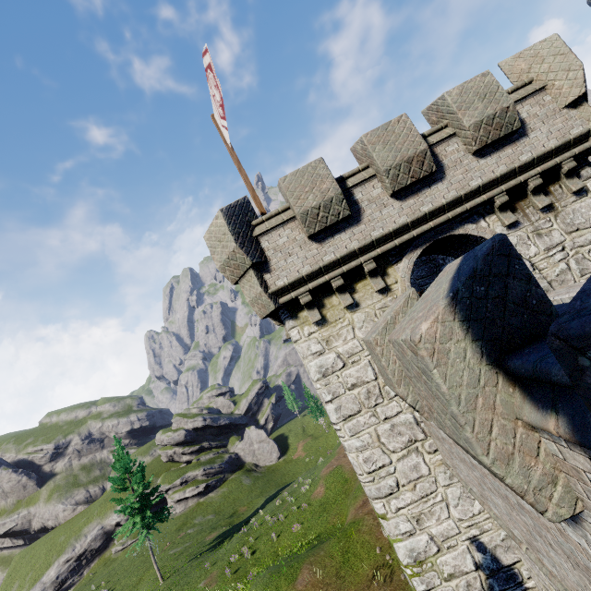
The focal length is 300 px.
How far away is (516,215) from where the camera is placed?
827 cm

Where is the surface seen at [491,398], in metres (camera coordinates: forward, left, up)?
(2.56, -1.70, -0.89)

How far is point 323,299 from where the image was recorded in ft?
28.0

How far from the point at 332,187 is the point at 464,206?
3.64m

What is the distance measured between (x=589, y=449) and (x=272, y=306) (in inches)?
268

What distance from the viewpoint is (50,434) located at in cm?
7325

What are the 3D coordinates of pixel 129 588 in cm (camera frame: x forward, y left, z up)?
(3481, 1953, -3454)

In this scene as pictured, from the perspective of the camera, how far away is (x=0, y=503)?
62375 mm

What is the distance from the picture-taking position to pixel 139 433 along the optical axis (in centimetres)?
7744

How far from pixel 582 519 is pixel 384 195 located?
7.47m

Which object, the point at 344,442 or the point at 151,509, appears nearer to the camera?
the point at 344,442

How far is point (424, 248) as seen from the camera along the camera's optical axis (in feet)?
27.5

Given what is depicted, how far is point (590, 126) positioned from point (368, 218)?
630cm

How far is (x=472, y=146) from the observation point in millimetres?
7977

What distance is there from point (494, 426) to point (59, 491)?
89.6 m

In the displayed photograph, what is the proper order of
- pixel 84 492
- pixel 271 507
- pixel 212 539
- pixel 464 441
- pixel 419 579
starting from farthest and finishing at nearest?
pixel 84 492 > pixel 212 539 > pixel 271 507 > pixel 419 579 > pixel 464 441

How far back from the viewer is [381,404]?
26.1 feet

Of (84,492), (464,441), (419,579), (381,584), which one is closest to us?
(464,441)

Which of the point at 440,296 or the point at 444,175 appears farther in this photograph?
the point at 444,175

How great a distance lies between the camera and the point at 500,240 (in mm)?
2756

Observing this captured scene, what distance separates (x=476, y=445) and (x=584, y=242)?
28.6 feet

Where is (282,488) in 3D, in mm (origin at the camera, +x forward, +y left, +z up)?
(43906, 1990, -28745)

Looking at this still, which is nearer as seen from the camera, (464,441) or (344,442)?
(464,441)
